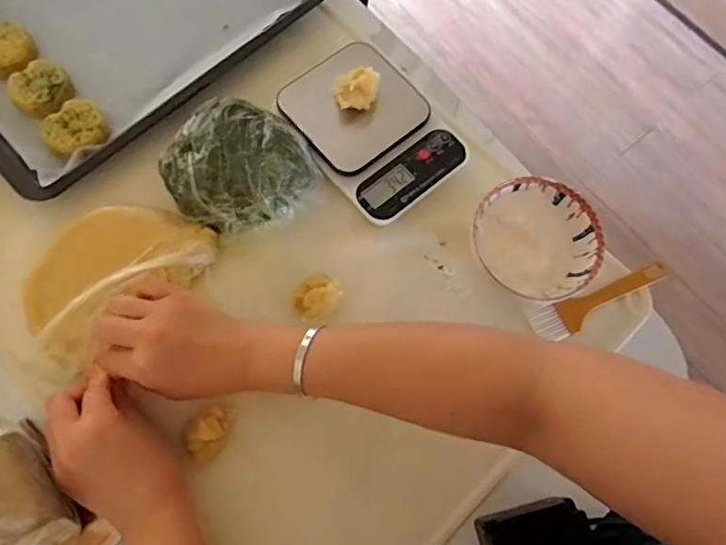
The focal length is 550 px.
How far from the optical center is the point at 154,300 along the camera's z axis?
0.421m

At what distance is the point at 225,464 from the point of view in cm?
45.6

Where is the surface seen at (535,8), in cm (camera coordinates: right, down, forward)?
(48.9, -74.8, 156.7)

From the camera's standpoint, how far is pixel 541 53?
4.943 feet

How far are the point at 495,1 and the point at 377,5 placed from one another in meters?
0.345

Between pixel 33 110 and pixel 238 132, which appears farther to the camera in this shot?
pixel 33 110

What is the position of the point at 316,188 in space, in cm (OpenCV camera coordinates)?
(-4.5, -8.1, 52.8)

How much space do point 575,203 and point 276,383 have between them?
0.315 m

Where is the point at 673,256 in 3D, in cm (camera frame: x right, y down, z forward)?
(75.9, -4.0, 135.7)

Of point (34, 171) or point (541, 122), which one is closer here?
point (34, 171)

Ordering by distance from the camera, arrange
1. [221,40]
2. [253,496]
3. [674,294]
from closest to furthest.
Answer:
[253,496], [221,40], [674,294]

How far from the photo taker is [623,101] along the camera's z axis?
148.1 cm

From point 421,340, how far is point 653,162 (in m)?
1.310

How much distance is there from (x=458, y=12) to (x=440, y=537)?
1492 mm

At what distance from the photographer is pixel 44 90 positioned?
0.542m

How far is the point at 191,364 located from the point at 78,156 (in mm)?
267

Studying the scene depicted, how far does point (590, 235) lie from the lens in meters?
0.507

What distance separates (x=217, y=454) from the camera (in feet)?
1.497

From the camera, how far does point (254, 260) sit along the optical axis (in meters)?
0.515

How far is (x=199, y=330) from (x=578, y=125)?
131.4cm

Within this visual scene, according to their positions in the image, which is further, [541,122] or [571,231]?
[541,122]

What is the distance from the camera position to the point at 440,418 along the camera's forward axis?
0.383m

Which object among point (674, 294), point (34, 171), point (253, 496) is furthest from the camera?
point (674, 294)
